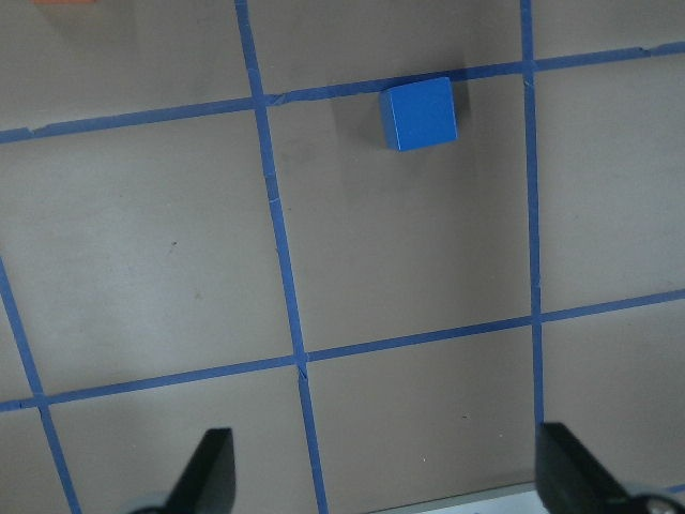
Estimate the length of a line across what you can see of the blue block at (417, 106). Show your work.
Physical size ~ 4.9 cm
Opposite edges: (413, 84), (425, 146)
Size in pixels = sqrt((425 - 413)**2 + (146 - 84)**2) = 63 px
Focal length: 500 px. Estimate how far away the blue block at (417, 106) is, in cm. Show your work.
Depth = focal length * physical size / size in pixels = 500 * 4.9 / 63 = 38.9 cm
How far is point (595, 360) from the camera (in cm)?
52.1
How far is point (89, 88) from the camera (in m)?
0.407
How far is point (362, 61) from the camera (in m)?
0.423
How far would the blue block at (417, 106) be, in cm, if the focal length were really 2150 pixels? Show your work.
Depth = focal length * physical size / size in pixels = 2150 * 4.9 / 63 = 167.2 cm
